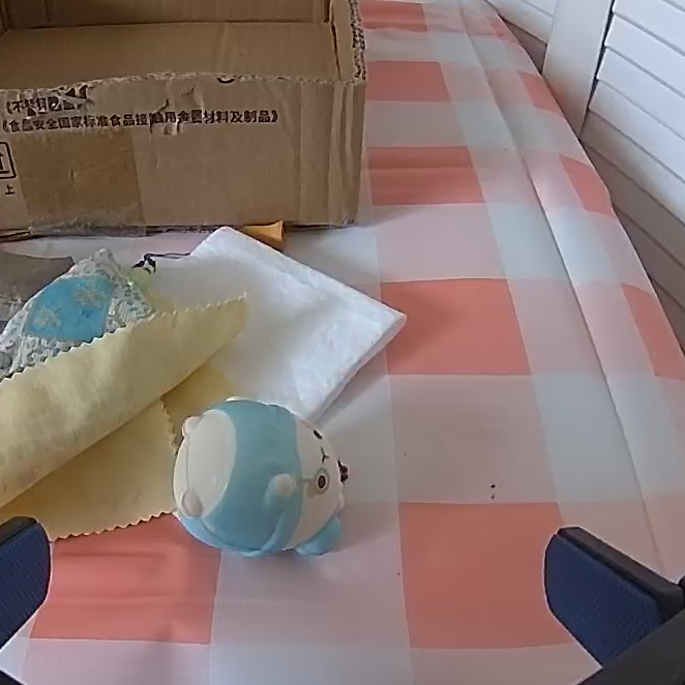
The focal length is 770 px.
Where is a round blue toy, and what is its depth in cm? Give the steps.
Pixel: (260, 480)
Edges: (174, 467), (343, 492)
Apparent size = √((343 − 174)² + (492 − 467)²) = 171 px
Actual size ≈ 5.1 cm
Distance from the camera = focal length × actual size / apparent size = 770 × 5.1 / 171 = 23.0 cm
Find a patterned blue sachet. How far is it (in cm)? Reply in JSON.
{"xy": [68, 315], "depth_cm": 26.1}
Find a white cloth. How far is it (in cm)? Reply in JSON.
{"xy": [306, 325], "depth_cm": 29.8}
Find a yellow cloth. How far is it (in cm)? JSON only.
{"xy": [79, 428], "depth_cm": 24.1}
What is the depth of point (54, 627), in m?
0.215
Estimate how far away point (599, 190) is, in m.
0.390
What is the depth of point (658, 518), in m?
0.245
